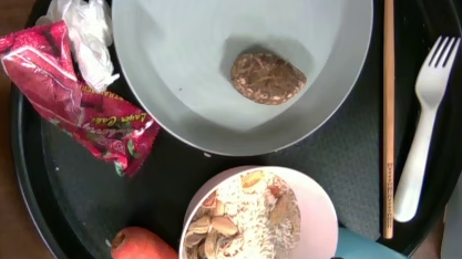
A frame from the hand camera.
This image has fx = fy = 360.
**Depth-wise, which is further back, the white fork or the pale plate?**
The white fork

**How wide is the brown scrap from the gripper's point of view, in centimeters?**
Approx. 4.9 cm

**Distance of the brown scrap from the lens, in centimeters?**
Approx. 24.9 cm

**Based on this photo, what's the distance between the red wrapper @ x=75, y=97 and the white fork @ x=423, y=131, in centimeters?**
Approx. 28.4 cm

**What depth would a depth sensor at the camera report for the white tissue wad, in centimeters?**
Approx. 21.7 cm

